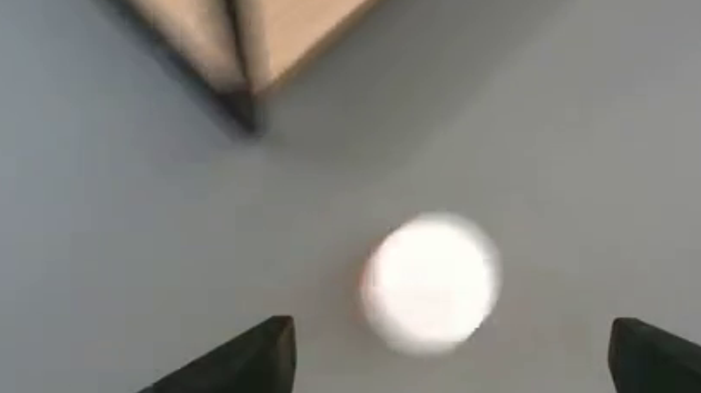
<question>what's the forward distance to the white bottle cap at pixel 433,284 from the fingertips along the gripper's pointing direction
[metres] No need to be exact. Answer in a sentence.</question>
<answer>Along the gripper's pointing direction, the white bottle cap at pixel 433,284 lies ahead of the fingertips by 0.08 metres.</answer>
<question>If the jaws kept going straight ahead, would they pass within 0.01 metres of the white bottle cap at pixel 433,284? Write 1 for yes and 0 for no.</question>
<answer>0</answer>
